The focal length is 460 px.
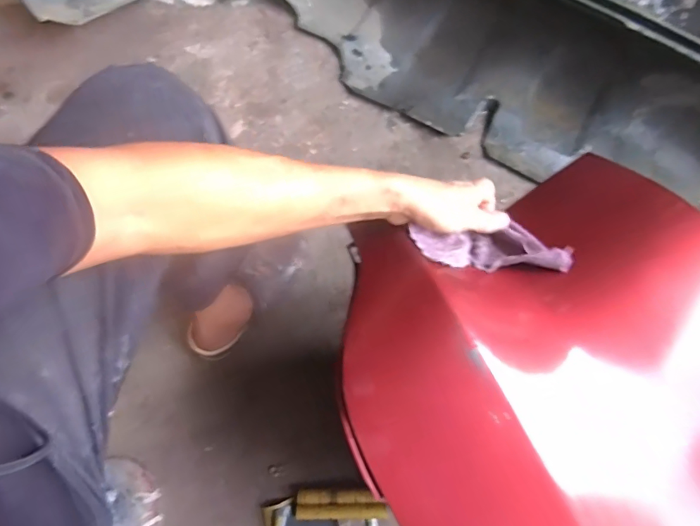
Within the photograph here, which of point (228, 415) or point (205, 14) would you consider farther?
point (205, 14)

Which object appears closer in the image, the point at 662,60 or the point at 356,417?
the point at 356,417

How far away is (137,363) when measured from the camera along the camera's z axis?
0.755m

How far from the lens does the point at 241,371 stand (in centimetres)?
76.6

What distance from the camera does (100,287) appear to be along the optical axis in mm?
401

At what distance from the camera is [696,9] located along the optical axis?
1.054m

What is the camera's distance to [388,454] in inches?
15.47

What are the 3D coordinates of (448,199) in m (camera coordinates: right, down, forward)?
(0.098, -0.064, 0.456)

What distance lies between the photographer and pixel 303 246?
813 mm

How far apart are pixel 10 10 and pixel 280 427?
1.038 meters

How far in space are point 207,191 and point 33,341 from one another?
201 mm

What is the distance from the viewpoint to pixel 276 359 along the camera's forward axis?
2.530 feet

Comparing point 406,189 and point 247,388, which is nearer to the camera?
point 406,189

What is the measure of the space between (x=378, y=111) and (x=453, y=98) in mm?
160

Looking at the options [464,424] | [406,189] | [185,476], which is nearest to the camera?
[464,424]

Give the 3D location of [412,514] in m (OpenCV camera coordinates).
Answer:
(0.053, 0.215, 0.391)

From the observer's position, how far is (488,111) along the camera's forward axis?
3.180ft

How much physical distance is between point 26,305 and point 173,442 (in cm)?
45.8

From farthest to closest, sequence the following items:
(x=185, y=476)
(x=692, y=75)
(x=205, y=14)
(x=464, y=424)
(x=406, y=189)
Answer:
1. (x=205, y=14)
2. (x=692, y=75)
3. (x=185, y=476)
4. (x=406, y=189)
5. (x=464, y=424)

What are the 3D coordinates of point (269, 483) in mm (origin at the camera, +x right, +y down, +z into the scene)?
(-128, 348, 721)

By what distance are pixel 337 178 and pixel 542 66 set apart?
82.3 cm

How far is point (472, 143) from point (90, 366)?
80.6 centimetres

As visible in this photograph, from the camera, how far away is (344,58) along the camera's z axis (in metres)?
0.986
